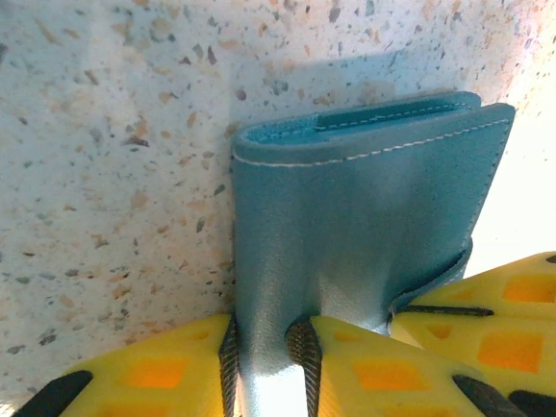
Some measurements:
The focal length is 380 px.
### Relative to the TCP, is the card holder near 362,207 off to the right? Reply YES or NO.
YES

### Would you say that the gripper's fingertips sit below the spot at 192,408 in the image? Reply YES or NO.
NO.

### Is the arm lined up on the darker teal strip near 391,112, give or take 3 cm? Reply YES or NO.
NO

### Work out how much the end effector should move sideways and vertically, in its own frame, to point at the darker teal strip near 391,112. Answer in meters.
Go 0.028 m right and 0.050 m up.

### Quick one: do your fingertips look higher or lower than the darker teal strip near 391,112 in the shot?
In the shot, the fingertips appear lower than the darker teal strip near 391,112.

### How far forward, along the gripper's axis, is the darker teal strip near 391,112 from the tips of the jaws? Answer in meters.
I'd say 0.022 m.

